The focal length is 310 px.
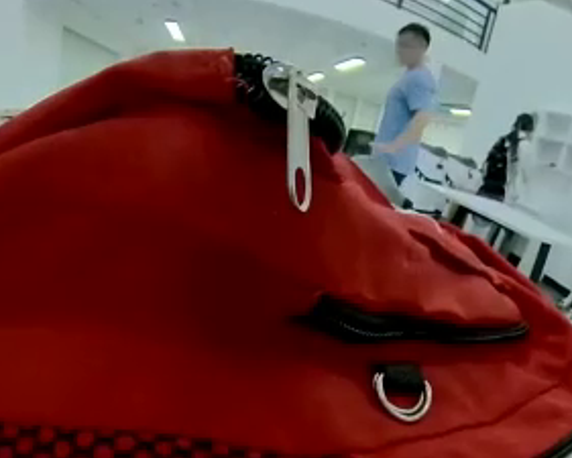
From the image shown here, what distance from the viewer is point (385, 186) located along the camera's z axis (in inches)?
71.51

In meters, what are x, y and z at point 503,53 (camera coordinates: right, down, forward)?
(2.890, -2.695, 3.644)

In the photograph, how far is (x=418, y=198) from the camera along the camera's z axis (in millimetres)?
3690

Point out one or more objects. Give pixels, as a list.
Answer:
- metal ring (399, 395)
- bag (161, 283)

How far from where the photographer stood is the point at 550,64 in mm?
2897

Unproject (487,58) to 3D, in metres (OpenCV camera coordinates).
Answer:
(2.836, -2.764, 3.969)

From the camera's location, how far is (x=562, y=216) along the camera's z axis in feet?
8.417

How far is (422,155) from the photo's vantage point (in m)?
3.618

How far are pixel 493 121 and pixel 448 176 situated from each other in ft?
3.693

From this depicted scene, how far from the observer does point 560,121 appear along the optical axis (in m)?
2.678

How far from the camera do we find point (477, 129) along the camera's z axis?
4057mm

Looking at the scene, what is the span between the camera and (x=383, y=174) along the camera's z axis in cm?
183.6
